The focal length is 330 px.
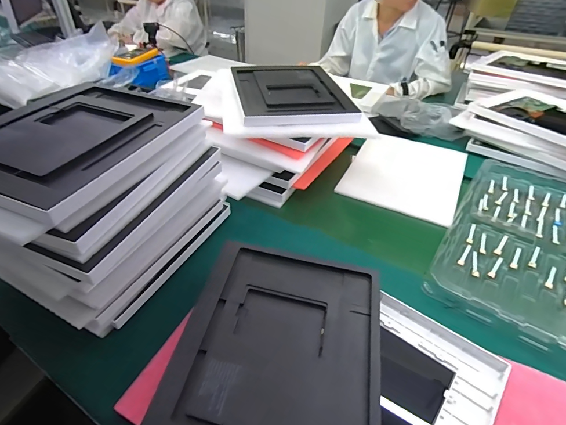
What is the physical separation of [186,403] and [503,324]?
46.1 centimetres

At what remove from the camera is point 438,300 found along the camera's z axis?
0.55m

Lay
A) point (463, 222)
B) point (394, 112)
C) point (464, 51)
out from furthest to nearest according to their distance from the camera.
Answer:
point (464, 51) → point (394, 112) → point (463, 222)

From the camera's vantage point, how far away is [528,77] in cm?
111.1

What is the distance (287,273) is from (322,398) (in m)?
0.18

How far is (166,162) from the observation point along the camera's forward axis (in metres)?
0.48

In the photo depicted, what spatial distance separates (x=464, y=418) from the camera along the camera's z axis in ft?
1.29

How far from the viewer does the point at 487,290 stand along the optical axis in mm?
576

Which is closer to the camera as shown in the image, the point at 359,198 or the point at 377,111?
the point at 359,198

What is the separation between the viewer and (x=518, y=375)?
445mm

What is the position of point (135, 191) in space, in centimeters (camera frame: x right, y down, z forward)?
(-19.4, -2.8, 42.5)

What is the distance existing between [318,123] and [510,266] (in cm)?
43.6

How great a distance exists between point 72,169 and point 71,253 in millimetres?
103

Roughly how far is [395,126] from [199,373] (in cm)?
86.4

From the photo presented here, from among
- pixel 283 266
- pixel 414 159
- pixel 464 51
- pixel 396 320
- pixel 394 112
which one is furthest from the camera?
pixel 464 51

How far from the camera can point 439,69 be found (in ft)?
4.25

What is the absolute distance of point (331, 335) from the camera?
17.44 inches

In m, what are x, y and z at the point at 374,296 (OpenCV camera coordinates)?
(0.129, 0.120, 0.493)

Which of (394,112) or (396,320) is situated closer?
(396,320)

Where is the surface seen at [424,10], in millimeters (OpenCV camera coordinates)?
(501, -723, 1249)

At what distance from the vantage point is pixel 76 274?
36.2cm

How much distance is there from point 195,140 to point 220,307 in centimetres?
26.9

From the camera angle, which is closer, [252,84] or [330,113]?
[330,113]
